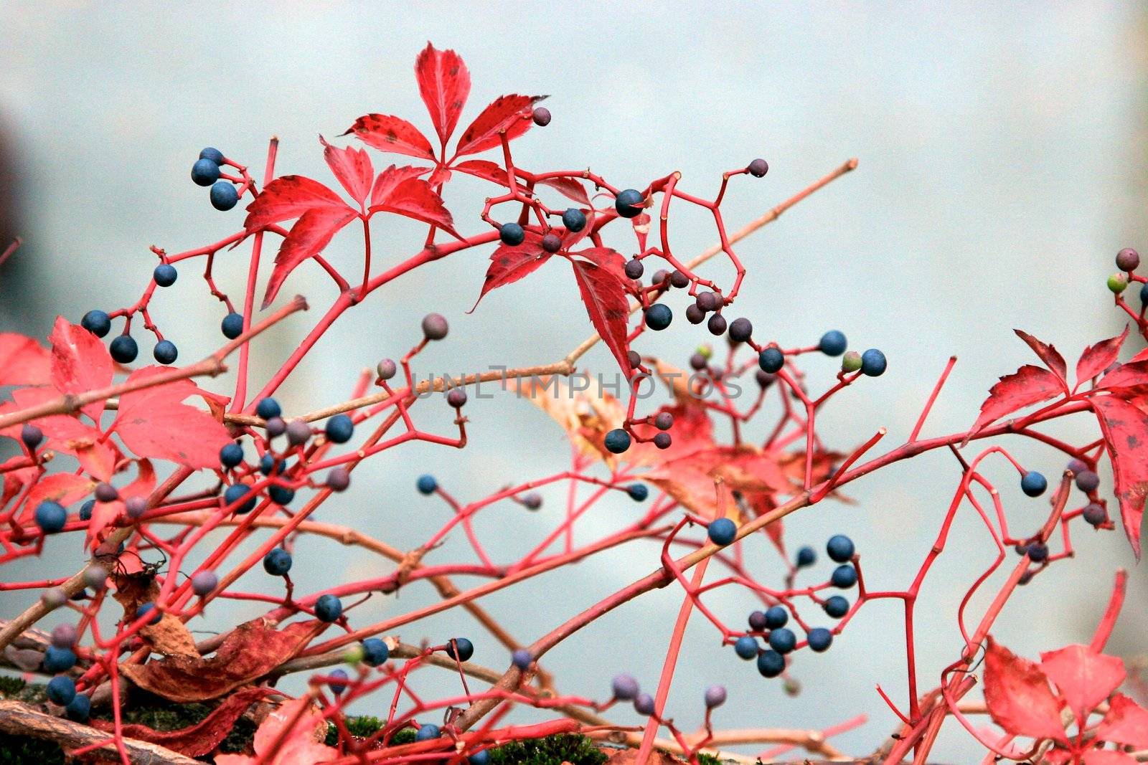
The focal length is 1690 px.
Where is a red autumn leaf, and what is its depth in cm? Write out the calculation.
Pixel: (225, 662)
Edge pixels: (138, 685), (321, 623)
Size in pixels = sqrt((321 - 138)^2 + (685 - 623)^2) = 193 px
Actual size: about 5.4 cm
Depth = focal length * actual size / size in pixels = 1690 * 5.4 / 193 = 47.3 cm
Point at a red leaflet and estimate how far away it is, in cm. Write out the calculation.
Pixel: (605, 298)
Edge pixels: (593, 248), (627, 378)
Size in pixels = sqrt((627 - 593)^2 + (378 - 248)^2) = 134 px
Actual size: about 3.5 cm
Depth = focal length * actual size / size in pixels = 1690 * 3.5 / 134 = 44.1 cm
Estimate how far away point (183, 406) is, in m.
0.422
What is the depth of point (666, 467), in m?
0.582
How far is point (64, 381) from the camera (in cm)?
43.1
